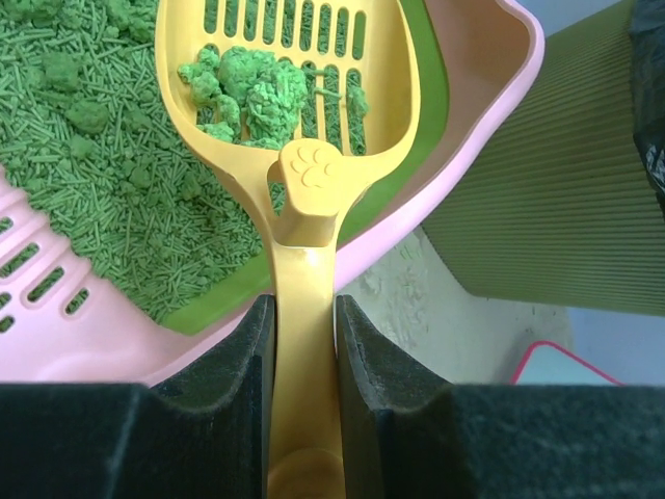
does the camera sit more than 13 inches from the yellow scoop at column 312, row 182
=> nope
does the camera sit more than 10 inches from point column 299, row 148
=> nope
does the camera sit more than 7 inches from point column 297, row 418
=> nope
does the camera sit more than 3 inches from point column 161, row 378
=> yep
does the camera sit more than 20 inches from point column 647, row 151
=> nope
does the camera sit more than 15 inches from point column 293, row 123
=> nope
